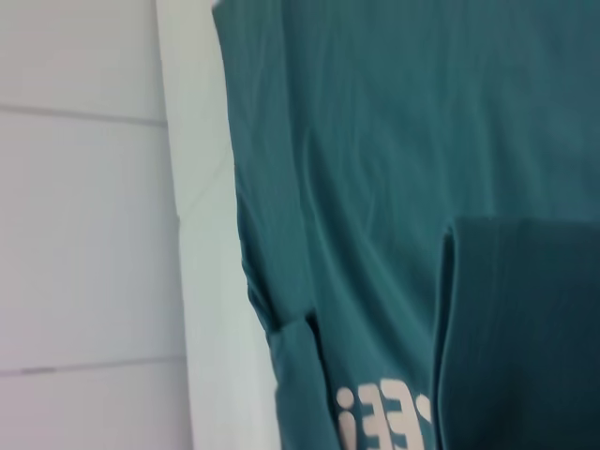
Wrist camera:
<question>From the camera's point of view, is the spot at pixel (466, 82) or the lettering located at (384, 416) farther away?</question>
<answer>The lettering located at (384, 416)</answer>
<question>Guess how far the spot at pixel (571, 219) is from the lens. In inches, please.</question>
<answer>Approximately 9.7 inches</answer>
<question>Could you estimate how far the shirt located at (375, 141) is from the camera, in inches?</question>
<answer>Approximately 15.1 inches</answer>
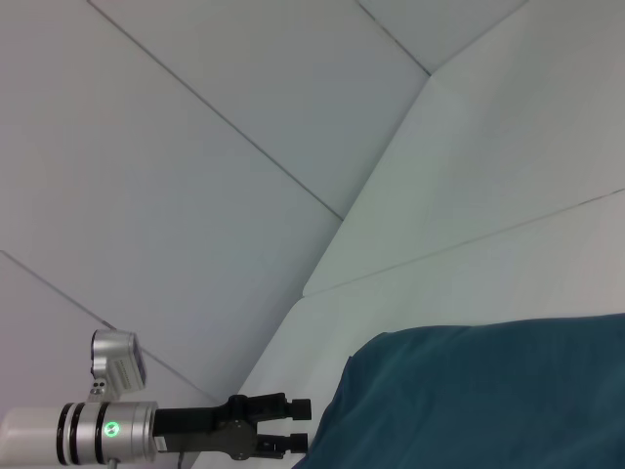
<question>From the camera's point of view, is the shirt located at (489, 401) or the spot at pixel (121, 448) farther away?</question>
<answer>The spot at pixel (121, 448)</answer>
<question>Guess how far the spot at pixel (230, 153) is from the lens. In inches, please.</question>
<answer>Approximately 40.9 inches</answer>
<question>Could you estimate how far the spot at pixel (233, 345) is from the camera, in inches?</question>
<answer>Approximately 39.1 inches</answer>
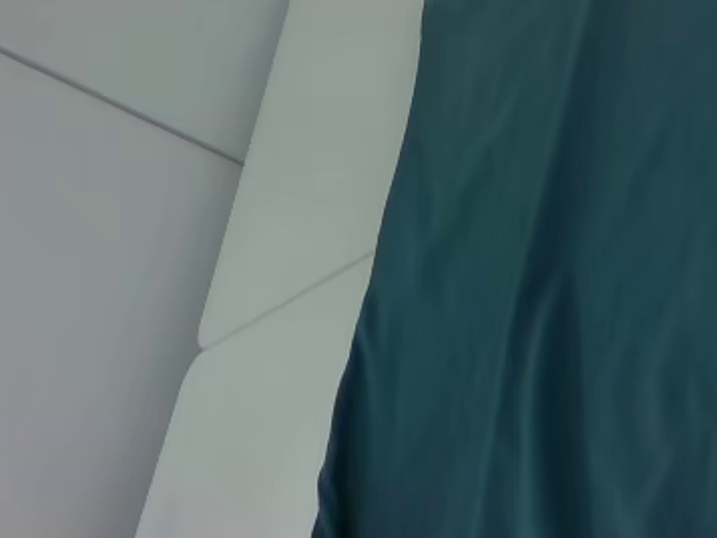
<question>From the camera's point of view, is the spot at pixel (149, 203) or the spot at pixel (583, 191) farther away?</question>
<answer>The spot at pixel (149, 203)</answer>
<question>Guess how far the spot at pixel (418, 426) is from the lens. In inches, please.</question>
<answer>Approximately 22.6 inches</answer>
<question>Could you estimate how far the spot at pixel (183, 27) is from the camera, in inches?</question>
<answer>Approximately 41.7 inches</answer>
